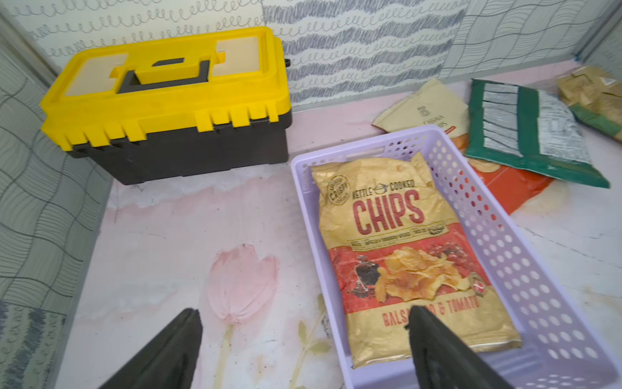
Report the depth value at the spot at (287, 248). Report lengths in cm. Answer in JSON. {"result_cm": 39.3}
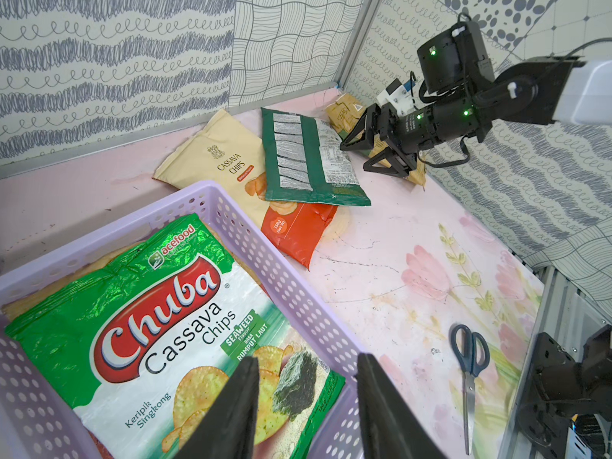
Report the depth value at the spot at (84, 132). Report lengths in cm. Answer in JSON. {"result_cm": 41.8}
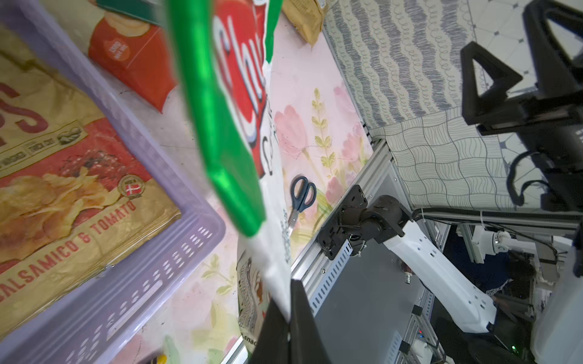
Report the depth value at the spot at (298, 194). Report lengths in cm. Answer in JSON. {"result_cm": 45.4}
